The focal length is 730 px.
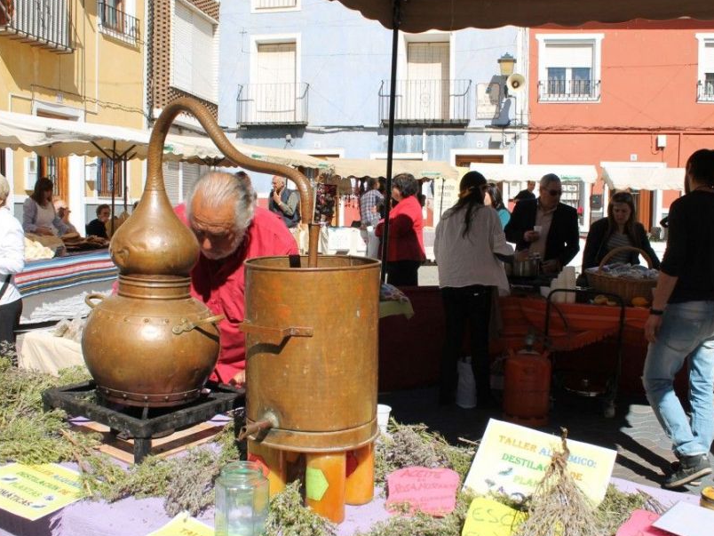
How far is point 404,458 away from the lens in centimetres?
178

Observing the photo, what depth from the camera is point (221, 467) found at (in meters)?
1.61

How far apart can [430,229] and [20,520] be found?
17673mm

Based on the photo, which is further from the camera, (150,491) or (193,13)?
(193,13)

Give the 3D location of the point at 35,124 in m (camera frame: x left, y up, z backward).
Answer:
(3.42, 1.53, -7.90)

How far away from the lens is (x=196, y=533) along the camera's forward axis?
4.72 ft

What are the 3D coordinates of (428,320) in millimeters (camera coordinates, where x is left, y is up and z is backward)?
(-521, -382, -5339)

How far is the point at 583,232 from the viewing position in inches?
752

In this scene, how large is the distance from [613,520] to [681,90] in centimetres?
1991

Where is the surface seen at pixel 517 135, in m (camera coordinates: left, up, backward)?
(-4.29, 3.54, -19.54)

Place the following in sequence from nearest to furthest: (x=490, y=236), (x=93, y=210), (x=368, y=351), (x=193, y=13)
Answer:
(x=368, y=351) < (x=490, y=236) < (x=93, y=210) < (x=193, y=13)

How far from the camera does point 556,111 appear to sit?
63.3 feet

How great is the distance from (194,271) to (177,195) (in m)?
18.1

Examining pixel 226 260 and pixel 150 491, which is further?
pixel 226 260

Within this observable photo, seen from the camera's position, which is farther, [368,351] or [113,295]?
[113,295]

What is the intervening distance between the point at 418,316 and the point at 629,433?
63.6 inches

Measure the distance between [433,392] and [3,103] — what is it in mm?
10797

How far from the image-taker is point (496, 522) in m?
1.43

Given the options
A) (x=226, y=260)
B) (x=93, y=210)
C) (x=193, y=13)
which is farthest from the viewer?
(x=193, y=13)

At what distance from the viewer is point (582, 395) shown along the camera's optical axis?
468 cm

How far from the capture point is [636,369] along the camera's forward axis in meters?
5.03

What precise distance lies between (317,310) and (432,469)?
20.8 inches

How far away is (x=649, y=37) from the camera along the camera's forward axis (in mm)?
18803
